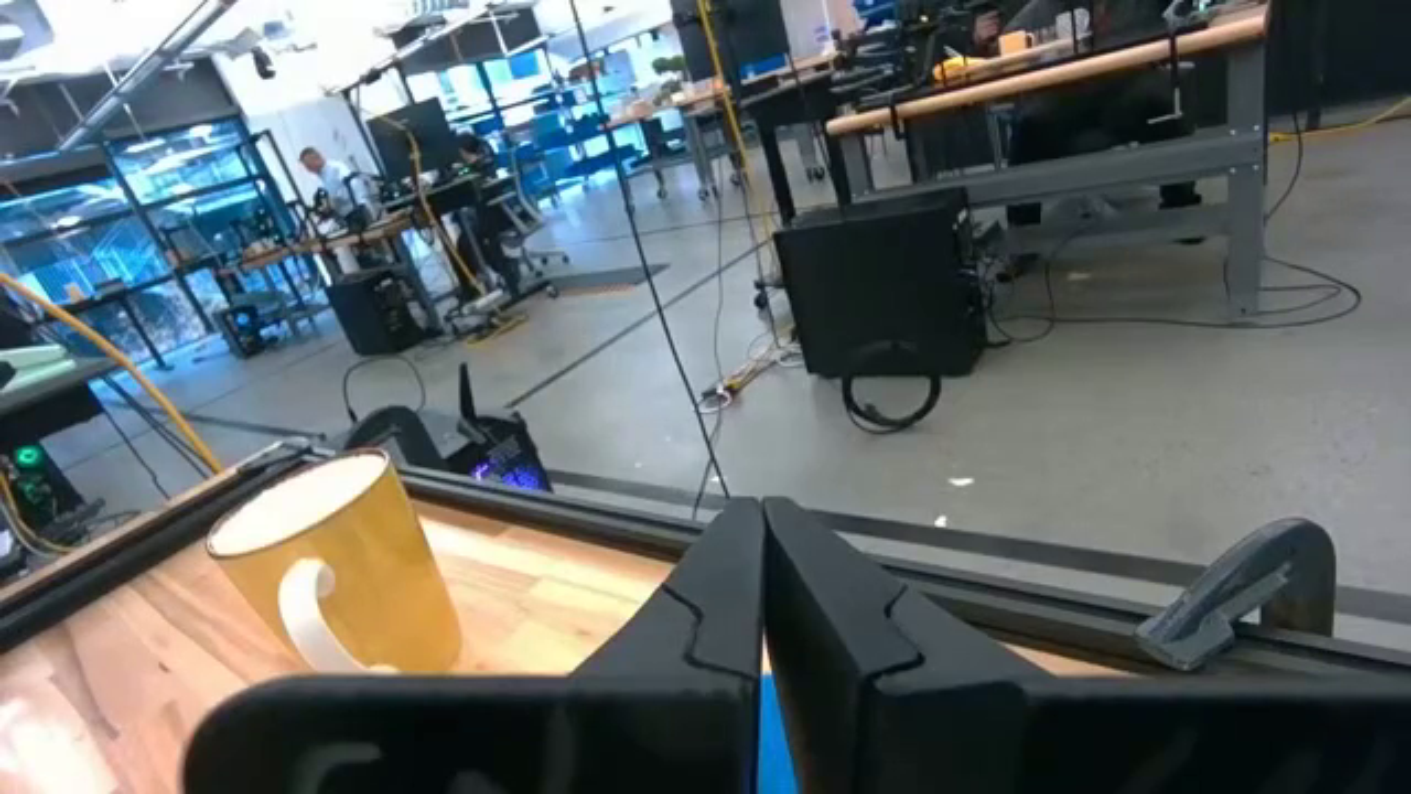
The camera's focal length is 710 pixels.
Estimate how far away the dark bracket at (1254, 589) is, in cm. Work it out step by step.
True size ≈ 7.1 cm
Endpoints: (1148, 617), (1334, 569)
Size in the image = √((1334 − 1148)² + (617 − 569)²) = 192 px
Depth = focal length × true size / size in the image = 710 × 7.1 / 192 = 26.3 cm
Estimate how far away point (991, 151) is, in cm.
270.1
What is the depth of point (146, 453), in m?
4.004
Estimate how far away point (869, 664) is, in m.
0.060
